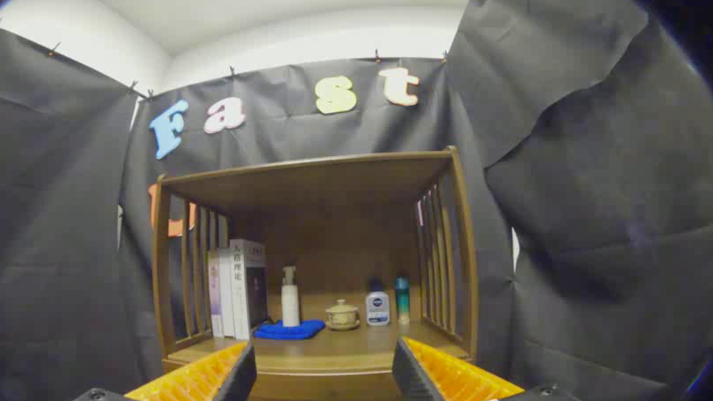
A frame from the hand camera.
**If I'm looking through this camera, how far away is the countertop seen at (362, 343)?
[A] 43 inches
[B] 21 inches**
[B]

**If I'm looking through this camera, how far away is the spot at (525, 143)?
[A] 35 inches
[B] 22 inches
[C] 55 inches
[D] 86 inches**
[A]

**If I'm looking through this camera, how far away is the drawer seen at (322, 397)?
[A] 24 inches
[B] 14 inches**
[B]

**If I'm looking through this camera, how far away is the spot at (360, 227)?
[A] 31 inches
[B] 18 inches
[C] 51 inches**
[A]

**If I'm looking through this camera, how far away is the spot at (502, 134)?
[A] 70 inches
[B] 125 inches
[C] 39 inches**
[C]

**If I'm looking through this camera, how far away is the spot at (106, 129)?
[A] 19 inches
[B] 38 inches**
[B]

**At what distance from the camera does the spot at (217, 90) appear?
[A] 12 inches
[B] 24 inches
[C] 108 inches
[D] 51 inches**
[D]

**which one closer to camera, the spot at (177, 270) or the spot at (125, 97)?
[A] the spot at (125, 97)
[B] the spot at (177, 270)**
[B]

